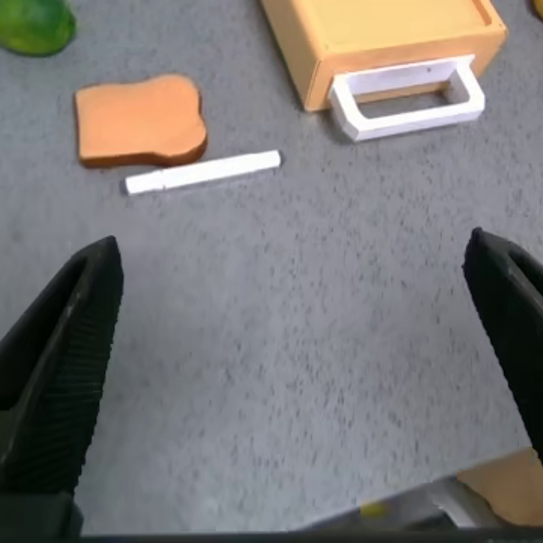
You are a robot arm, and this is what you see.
Which side edge of the image, right or left, would the white loop handle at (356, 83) reach first if pushed sideways along the shortest route out?
right
For a person standing where the camera is and facing the same way, which hand, right or left, is nearer to the white loop handle?
right
